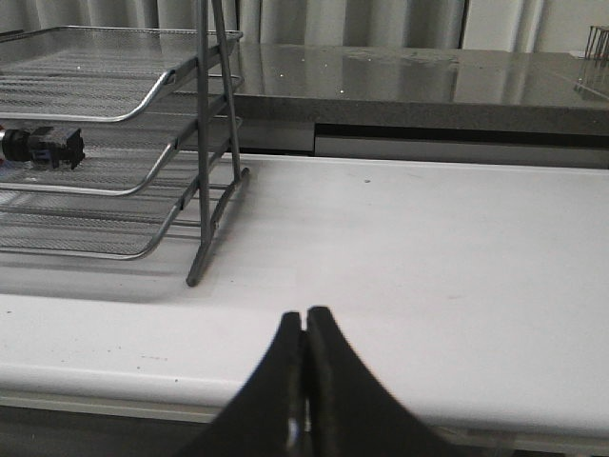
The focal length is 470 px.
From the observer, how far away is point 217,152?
55.5 centimetres

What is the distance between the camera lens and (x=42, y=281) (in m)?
0.440

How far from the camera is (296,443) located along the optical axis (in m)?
0.063

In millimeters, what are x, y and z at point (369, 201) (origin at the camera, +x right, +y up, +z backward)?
(89, 21, -610)

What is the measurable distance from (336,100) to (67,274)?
0.438m

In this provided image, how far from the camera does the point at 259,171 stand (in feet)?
2.264

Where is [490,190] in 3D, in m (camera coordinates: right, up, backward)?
(0.260, 0.037, -0.648)

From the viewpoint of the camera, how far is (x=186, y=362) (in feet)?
1.166

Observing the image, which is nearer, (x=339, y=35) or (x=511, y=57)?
(x=511, y=57)

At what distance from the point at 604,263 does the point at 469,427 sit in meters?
0.279

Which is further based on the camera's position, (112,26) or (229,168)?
(112,26)

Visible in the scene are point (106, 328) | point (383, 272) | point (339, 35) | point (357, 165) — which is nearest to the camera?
point (106, 328)

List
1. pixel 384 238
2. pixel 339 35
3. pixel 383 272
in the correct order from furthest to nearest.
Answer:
pixel 339 35 > pixel 384 238 > pixel 383 272

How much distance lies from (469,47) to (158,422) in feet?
3.736

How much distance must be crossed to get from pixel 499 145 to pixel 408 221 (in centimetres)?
26.1

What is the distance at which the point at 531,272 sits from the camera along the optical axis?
0.471m

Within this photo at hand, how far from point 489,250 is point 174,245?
0.339 m

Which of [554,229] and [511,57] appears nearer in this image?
[554,229]

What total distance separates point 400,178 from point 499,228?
0.548 ft

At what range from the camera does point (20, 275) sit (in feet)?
1.476

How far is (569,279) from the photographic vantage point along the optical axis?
462mm

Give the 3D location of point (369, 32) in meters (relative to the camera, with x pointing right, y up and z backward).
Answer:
(0.179, 0.484, -1.234)

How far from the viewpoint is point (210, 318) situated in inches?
15.72
